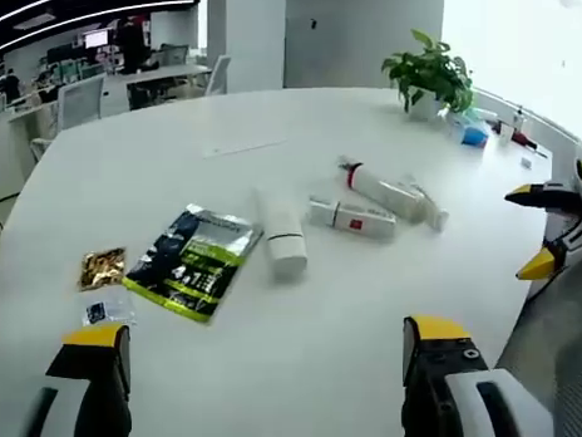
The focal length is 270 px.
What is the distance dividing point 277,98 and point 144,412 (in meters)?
1.029

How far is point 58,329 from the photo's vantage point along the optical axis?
7.20 inches

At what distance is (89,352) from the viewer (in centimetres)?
6.6

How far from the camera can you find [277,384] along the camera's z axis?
19.1cm

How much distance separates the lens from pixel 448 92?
75.5 cm

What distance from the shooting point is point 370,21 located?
7.388 ft

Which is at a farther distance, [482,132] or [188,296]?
[482,132]

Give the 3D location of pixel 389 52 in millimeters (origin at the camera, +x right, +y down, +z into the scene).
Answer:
(1090, -1720, 2270)

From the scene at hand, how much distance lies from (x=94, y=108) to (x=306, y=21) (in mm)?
3001

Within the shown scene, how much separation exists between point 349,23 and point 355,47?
324 millimetres

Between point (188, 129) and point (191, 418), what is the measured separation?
0.657 metres

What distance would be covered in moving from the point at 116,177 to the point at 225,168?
0.223m

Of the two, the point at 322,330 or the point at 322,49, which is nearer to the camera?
the point at 322,330

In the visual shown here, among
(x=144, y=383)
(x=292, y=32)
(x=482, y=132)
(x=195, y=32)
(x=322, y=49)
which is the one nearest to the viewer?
(x=144, y=383)

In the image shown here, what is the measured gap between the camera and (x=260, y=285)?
27.5 cm

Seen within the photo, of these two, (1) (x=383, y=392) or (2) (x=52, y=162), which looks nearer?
(1) (x=383, y=392)

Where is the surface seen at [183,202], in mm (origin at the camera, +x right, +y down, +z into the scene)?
(-163, -23, 382)

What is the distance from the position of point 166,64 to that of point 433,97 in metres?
3.476

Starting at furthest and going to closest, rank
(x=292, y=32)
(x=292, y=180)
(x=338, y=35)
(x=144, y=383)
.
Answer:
1. (x=292, y=32)
2. (x=338, y=35)
3. (x=292, y=180)
4. (x=144, y=383)

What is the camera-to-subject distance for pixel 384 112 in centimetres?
92.8

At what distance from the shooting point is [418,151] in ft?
2.038

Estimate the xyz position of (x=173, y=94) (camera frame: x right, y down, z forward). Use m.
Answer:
(-1.533, -1.627, 2.987)

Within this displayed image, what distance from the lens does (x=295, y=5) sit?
2939 mm
